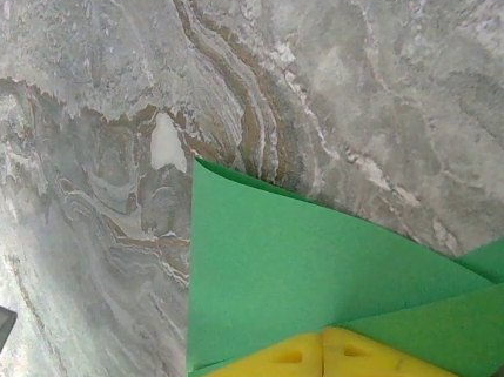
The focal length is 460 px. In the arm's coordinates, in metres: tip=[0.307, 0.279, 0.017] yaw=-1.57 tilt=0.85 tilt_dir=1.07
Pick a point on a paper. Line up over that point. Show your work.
Paper: pixel (287, 267)
Where the gripper would land: (336, 347)
Error right in the image ≈ -0.012 m
Error up in the image ≈ 0.016 m
Image right, in the arm's axes = (cos(yaw), sin(yaw)) = (cos(-1.57), sin(-1.57)) = (0.001, -1.000)
Image up, in the arm's axes = (-sin(yaw), cos(yaw)) = (1.000, 0.001)
Move = error right · image right + error up · image up = -0.012 · (0.001, -1.000) + 0.016 · (1.000, 0.001) = (0.016, 0.012) m
Goal = tip + move = (0.307, 0.279) + (0.016, 0.012) = (0.323, 0.291) m
Distance to move = √(0.016² + 0.012²) = 0.02000 m
Lined up before moving (within 0.02 m)? 0.02000 ≥ 0.02, so no
